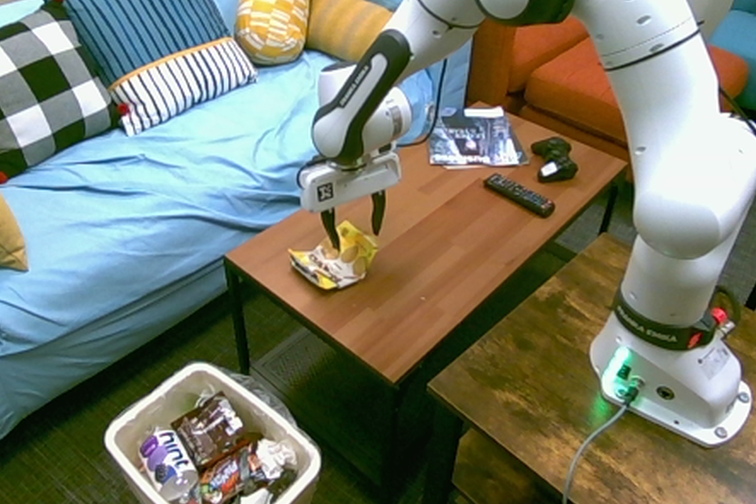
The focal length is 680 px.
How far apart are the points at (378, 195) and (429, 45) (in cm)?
41.6
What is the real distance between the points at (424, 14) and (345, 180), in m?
0.400
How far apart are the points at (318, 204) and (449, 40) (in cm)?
41.5
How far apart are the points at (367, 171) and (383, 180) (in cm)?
3.9
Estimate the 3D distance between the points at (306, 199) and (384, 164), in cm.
16.6
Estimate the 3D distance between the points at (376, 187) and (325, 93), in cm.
22.0
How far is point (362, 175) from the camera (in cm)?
124.5
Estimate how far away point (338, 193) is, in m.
1.228
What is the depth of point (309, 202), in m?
1.202
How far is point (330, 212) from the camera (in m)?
1.241
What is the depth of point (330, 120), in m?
1.040
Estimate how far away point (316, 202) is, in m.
1.209
